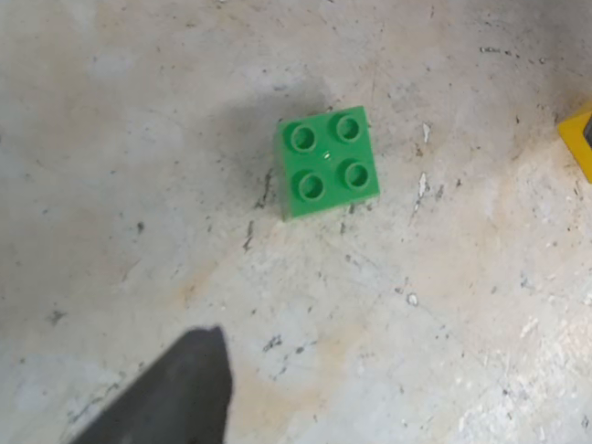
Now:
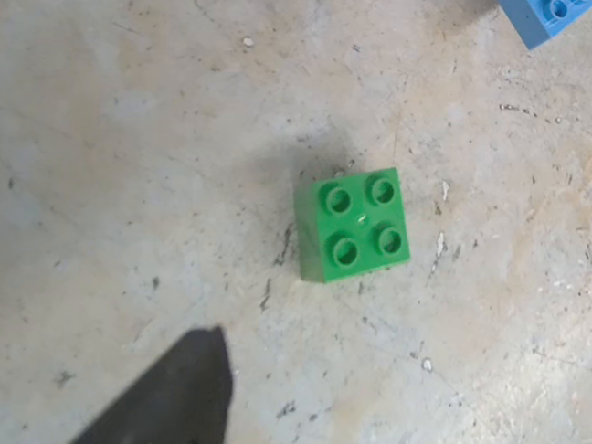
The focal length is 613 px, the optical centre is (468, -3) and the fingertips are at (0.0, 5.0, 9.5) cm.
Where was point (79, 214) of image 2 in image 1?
[64, 165]
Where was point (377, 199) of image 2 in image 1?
[342, 136]
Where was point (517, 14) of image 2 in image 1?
out of view
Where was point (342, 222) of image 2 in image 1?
[307, 159]
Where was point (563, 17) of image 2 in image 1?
out of view
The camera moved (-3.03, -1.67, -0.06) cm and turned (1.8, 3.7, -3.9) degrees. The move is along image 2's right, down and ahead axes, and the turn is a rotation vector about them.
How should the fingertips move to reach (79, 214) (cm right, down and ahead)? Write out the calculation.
Same point in image 1: (64, 165)
Lens distortion: small
With the camera's turn undone = (64, 165) rotated by (-1.8, -3.7, 3.9) degrees = (-11, 163)
Parallax in x = -11 − 79 = -90 px
Pixels from centre = -11 − 468 = -479 px
Depth = (focal length × move right − pixels from centre × move ahead) / parallax = (613 × (-3.03) − (-479) × (-0.06)) / (-90) = (-1857.39 − 28.74) / (-90) = -1886.13 / (-90) = 21.0 cm
Right of the camera ≈ -13.4 cm
Down from the camera ≈ 6.9 cm
Offset = (right, down, depth) − fingertips = (-13.4, 6.9, 21.0) − (0.0, 5.0, 9.5) = (-13.4, 1.9, 11.5) cm
Would the fingertips close on that exact spot? no
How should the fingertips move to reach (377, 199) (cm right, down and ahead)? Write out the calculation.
Same point in image 1: (342, 136)
Lens distortion: small
With the camera's turn undone = (342, 136) rotated by (-1.8, -3.7, 3.9) degrees = (289, 148)
Parallax in x = 289 − 377 = -88 px
Pixels from centre = 289 − 468 = -179 px
Depth = (focal length × move right − pixels from centre × move ahead) / parallax = (613 × (-3.03) − (-179) × (-0.06)) / (-88) = (-1857.39 − 10.74) / (-88) = -1868.13 / (-88) = 21.2 cm
Right of the camera ≈ -3.2 cm
Down from the camera ≈ 6.5 cm
Offset = (right, down, depth) − fingertips = (-3.2, 6.5, 21.2) − (0.0, 5.0, 9.5) = (-3.2, 1.5, 11.7) cm
Would the fingertips close on that exact spot? no
